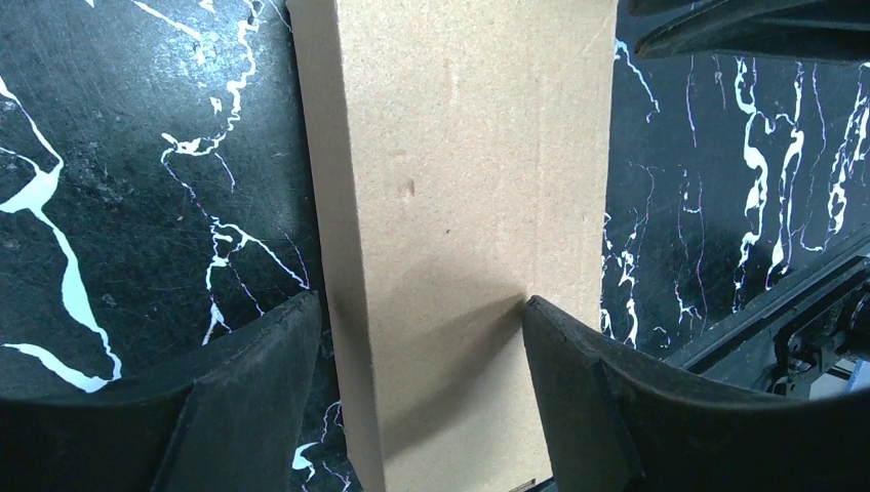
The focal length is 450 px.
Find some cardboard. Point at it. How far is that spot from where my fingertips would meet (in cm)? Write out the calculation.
Where the fingertips would meet: at (419, 303), depth ≈ 14.9 cm
Cardboard: at (458, 87), depth ≈ 11.8 cm
Ahead = object depth − fingertip depth = 11.8 − 14.9 = -3.1 cm
Right of the fingertips ≈ 1.1 cm
Down from the fingertips ≈ -6.1 cm
Total distance = √(ahead² + right² + down²) = √((-3.1)² + 1.1² + (-6.1)²) = 6.9 cm
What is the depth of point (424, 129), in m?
0.117
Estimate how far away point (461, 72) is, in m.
0.118
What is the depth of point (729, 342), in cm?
31.8
